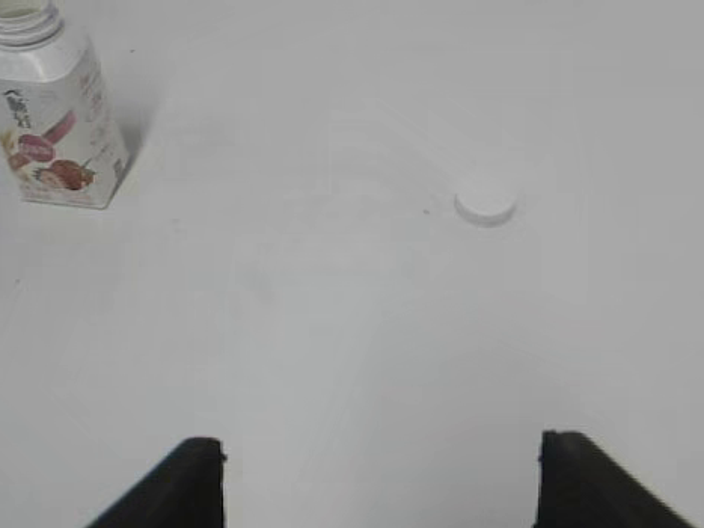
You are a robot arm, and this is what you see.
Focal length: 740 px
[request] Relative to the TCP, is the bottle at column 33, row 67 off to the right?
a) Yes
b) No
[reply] b)
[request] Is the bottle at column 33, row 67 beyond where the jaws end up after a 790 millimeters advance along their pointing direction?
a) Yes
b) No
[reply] b)
